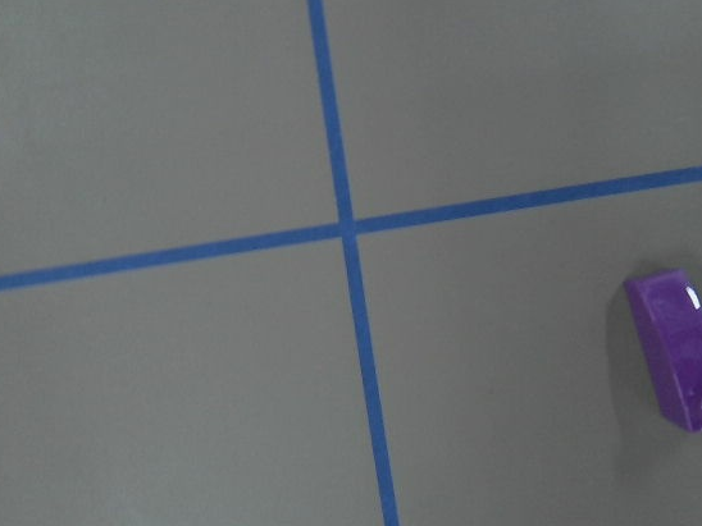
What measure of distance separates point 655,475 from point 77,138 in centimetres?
44.9

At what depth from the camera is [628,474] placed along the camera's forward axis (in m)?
0.391

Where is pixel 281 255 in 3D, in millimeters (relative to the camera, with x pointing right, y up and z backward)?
(-47, 5, -402)

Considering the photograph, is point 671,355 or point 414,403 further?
point 414,403

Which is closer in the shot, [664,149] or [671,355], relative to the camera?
[671,355]

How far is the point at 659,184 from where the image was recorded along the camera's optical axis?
0.389 meters

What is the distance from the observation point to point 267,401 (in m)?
0.404

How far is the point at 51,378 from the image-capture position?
0.411 meters

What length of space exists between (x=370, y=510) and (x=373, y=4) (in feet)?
1.114

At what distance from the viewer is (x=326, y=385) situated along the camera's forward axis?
1.317 ft

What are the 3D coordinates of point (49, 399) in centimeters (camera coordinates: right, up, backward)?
(-20.4, -9.3, -41.1)

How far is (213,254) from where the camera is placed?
0.405m

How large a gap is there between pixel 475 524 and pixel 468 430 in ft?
0.207

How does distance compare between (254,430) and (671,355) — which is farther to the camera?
(254,430)

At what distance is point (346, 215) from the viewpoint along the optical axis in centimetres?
40.0

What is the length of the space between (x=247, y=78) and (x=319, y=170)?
78 mm

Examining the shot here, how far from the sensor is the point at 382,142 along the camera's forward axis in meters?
0.399

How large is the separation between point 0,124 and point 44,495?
25.4cm

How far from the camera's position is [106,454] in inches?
16.13

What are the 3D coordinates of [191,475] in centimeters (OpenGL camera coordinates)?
(-10.8, -14.4, -40.7)

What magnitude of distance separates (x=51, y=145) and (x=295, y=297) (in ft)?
0.637
